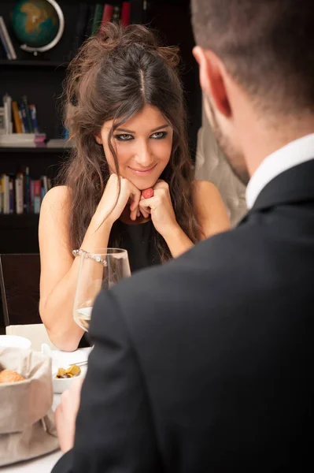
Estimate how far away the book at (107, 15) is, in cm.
412.5
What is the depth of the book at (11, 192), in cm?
431.6
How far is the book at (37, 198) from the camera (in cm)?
433.2
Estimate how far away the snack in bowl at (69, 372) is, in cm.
124.5
